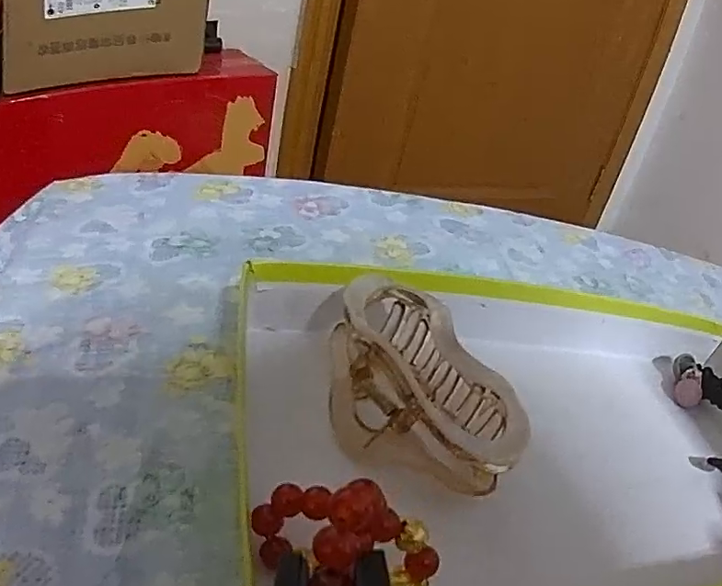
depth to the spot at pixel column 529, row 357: 26.3 centimeters
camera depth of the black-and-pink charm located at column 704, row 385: 26.2 centimeters
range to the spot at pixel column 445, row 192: 115.6 centimeters
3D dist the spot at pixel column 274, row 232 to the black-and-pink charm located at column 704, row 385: 24.9 centimeters
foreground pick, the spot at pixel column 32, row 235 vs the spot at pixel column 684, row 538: the spot at pixel column 684, row 538
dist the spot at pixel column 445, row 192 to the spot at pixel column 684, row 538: 101.3 centimeters
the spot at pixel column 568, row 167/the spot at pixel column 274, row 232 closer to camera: the spot at pixel column 274, row 232
